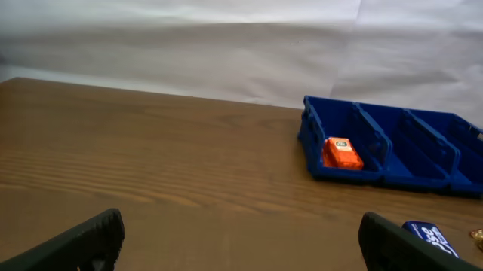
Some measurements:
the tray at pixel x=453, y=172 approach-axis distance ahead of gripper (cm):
24.1
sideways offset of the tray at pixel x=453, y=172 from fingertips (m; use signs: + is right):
0.301
